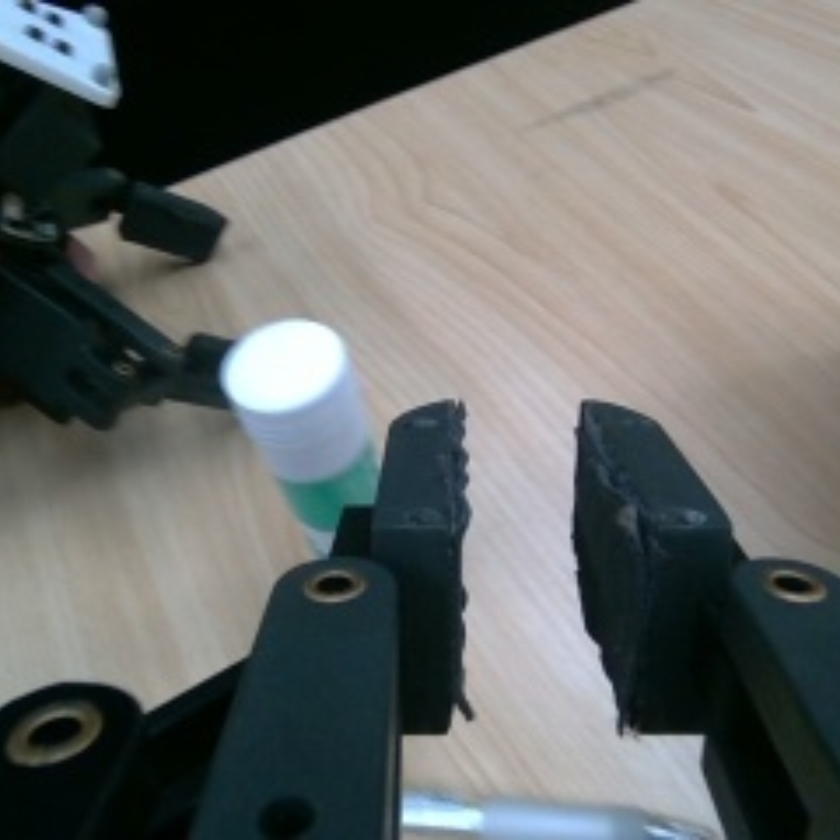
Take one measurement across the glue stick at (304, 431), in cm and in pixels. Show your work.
Actual size ~ 2.4 cm
Endpoints: (263, 456), (362, 397)
Apparent size = sqrt((362 - 263)**2 + (456 - 397)**2) = 115 px
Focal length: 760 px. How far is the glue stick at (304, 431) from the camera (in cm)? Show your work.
Distance = focal length * actual size / apparent size = 760 * 2.4 / 115 = 15.9 cm
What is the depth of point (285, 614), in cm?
6.7
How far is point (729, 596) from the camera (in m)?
0.073
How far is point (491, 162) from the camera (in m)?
0.355
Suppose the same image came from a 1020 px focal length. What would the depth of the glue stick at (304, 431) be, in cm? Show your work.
Distance = focal length * actual size / apparent size = 1020 * 2.4 / 115 = 21.3 cm
